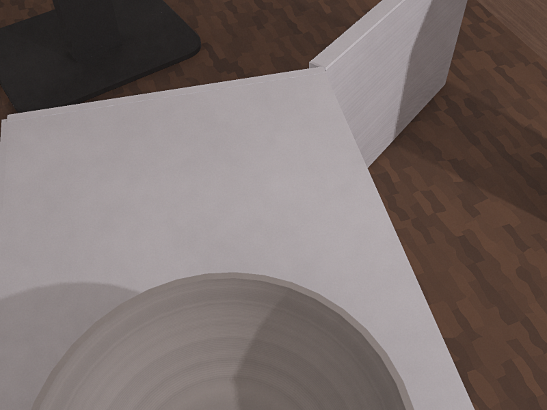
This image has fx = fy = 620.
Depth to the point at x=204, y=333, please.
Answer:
The camera is 10.7 inches from the point at x=204, y=333.
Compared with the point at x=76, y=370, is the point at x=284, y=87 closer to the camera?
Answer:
No.
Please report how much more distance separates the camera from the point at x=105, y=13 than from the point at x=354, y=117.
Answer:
It's 6.5 inches farther away.
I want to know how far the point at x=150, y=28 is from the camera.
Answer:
Looks like 28.5 inches.
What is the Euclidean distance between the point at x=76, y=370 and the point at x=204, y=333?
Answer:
It comes to 2.2 inches.
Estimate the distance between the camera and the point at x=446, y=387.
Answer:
It's roughly 10.7 inches from the lens.
